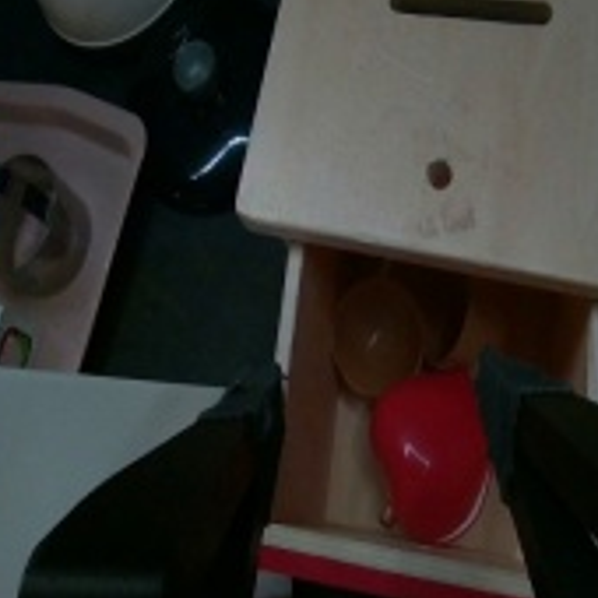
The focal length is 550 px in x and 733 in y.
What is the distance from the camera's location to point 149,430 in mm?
246

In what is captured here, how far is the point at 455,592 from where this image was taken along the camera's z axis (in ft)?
0.614

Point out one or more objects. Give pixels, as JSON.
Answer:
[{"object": "light-tan wooden box", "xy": [480, 68]}]

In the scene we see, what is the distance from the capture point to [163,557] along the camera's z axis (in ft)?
0.249

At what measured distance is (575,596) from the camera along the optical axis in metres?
0.101

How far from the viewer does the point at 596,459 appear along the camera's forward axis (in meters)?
0.084
